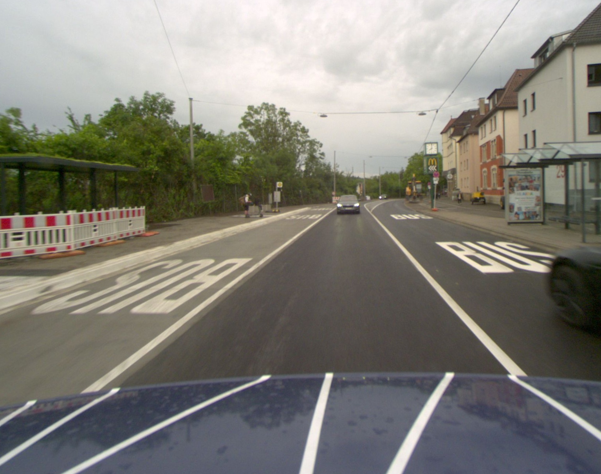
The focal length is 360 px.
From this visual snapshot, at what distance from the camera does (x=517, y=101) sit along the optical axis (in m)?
32.8

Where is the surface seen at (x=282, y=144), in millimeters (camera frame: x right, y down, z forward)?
(-2193, -12238, 46459)

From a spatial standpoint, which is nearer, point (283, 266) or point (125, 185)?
point (283, 266)

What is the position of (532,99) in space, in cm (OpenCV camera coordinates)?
(1785, -1049, 2497)

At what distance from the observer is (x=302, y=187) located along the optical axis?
50545 mm

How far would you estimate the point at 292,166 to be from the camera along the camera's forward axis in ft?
148

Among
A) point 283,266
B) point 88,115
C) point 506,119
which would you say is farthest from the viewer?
point 506,119

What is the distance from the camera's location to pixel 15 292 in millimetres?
6571

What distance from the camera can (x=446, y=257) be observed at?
28.5ft

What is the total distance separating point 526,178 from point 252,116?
4181 cm

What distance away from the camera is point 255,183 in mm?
36576

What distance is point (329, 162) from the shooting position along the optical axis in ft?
224

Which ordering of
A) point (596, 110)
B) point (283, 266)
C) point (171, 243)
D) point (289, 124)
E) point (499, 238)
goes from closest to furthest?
1. point (283, 266)
2. point (499, 238)
3. point (171, 243)
4. point (596, 110)
5. point (289, 124)

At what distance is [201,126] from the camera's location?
132 ft

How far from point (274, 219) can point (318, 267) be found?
1524 cm

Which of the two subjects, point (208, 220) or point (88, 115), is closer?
point (88, 115)

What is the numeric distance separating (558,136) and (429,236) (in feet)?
51.6

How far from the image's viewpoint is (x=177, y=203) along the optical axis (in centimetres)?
2270

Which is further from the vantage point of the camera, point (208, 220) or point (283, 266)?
point (208, 220)

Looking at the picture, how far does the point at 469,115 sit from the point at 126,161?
67.7 metres

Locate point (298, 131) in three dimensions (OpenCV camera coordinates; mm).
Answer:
(-105, -16924, 55746)

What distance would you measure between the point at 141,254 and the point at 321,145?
182 feet

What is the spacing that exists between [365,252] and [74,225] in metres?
7.62
